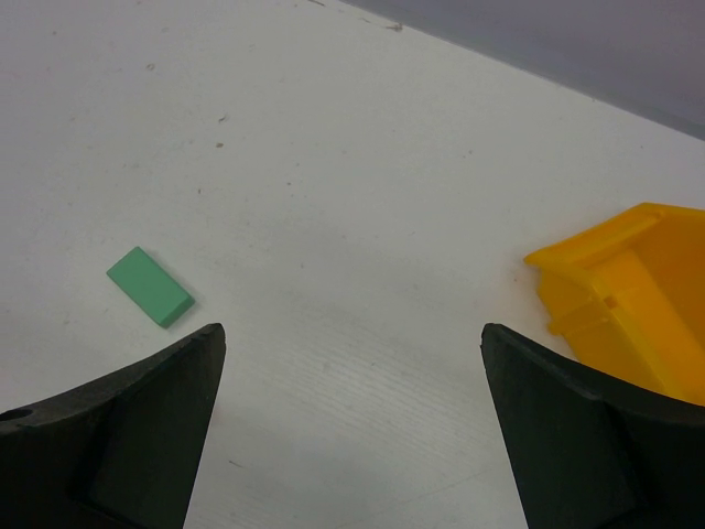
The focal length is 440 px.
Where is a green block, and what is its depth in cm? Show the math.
Position in the image: (150, 287)
Endpoints: (120, 259), (180, 315)
Span in the image = sqrt((180 - 120)**2 + (315 - 259)**2) = 82 px
True span ~ 6.0 cm
Distance from the camera = focal length * true span / span in the image = 440 * 6.0 / 82 = 32.2 cm
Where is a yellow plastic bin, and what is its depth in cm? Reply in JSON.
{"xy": [622, 285], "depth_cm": 35.2}
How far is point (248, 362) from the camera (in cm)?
30.6
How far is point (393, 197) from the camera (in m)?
0.358
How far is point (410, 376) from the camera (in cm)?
31.1
